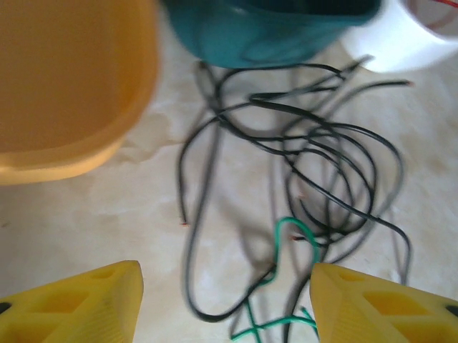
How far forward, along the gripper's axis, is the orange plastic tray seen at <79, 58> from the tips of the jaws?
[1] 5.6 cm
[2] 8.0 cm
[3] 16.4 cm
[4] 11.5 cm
4
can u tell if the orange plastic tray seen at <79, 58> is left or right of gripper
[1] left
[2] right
1
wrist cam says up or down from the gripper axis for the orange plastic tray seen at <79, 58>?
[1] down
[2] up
2
